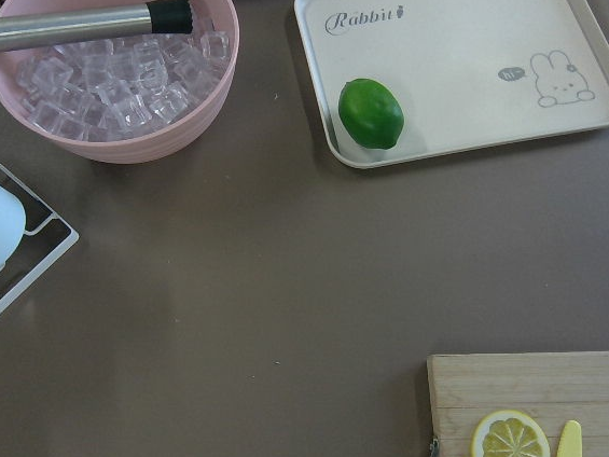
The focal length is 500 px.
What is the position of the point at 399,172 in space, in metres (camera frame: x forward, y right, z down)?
(0.473, 0.089, -0.052)

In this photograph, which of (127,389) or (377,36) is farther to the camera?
(377,36)

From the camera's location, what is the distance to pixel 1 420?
0.38 metres

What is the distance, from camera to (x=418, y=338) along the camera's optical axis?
0.42 meters

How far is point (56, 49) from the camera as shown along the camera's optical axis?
415 millimetres

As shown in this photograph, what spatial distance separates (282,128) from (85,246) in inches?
8.26

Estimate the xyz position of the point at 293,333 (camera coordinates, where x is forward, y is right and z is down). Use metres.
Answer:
(0.416, -0.009, 0.087)

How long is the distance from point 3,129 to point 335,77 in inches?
12.77

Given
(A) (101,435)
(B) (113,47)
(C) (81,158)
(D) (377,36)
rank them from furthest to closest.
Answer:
(D) (377,36) → (C) (81,158) → (B) (113,47) → (A) (101,435)

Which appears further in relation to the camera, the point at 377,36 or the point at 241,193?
the point at 377,36

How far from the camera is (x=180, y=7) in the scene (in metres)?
0.41

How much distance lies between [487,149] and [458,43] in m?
0.12

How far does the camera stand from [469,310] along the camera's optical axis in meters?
0.43

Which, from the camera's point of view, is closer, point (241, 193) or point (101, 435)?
point (101, 435)

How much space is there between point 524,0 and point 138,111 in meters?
0.43

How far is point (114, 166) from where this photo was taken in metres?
0.46

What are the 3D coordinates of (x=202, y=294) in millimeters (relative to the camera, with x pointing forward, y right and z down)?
(424, -87, 56)

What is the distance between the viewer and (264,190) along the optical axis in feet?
1.51

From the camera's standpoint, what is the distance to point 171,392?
0.40m

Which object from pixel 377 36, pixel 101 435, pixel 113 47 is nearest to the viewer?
pixel 101 435

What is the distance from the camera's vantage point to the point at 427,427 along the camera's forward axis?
0.40 metres

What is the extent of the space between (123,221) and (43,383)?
0.482 ft

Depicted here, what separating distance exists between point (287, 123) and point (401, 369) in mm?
248
